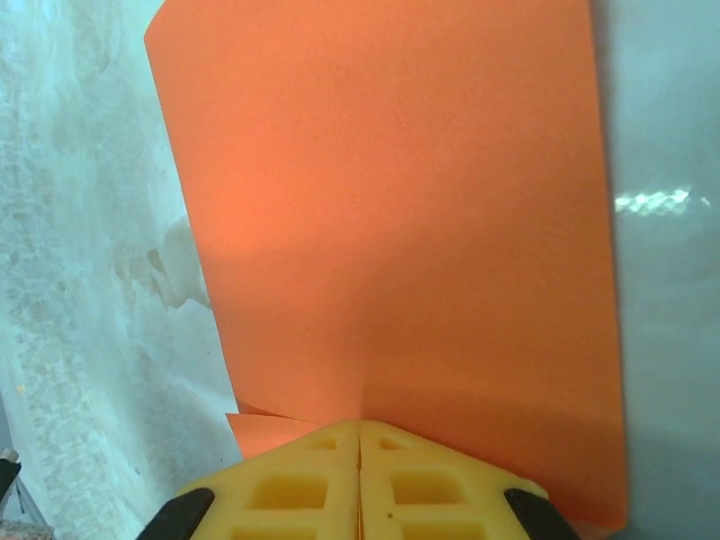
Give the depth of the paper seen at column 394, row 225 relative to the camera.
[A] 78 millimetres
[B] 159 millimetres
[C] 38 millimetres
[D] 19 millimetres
[A] 78 millimetres
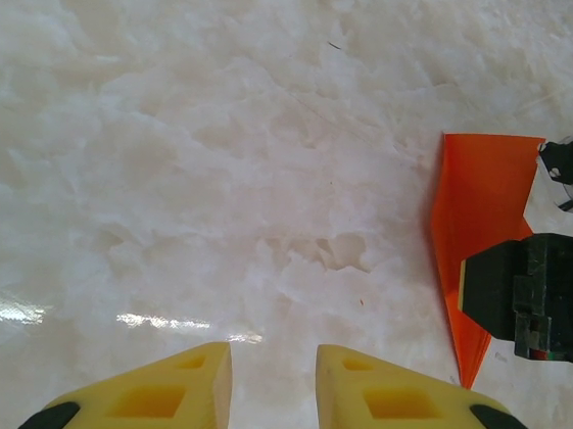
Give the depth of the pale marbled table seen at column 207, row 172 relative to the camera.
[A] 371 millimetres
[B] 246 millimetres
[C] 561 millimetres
[B] 246 millimetres
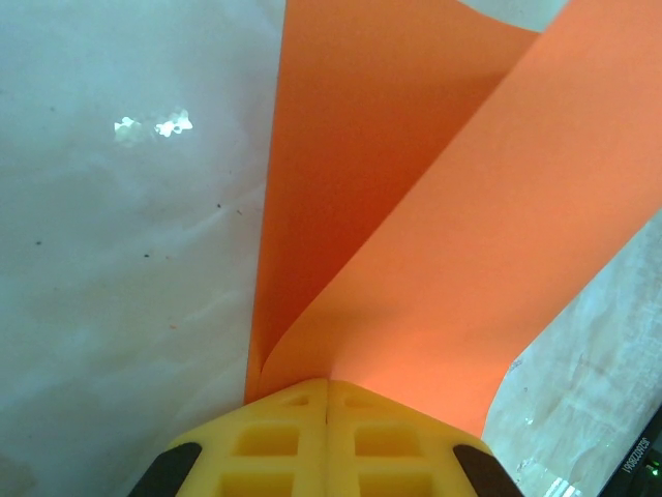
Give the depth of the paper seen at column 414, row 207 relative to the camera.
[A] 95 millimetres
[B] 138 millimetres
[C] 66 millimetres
[A] 95 millimetres
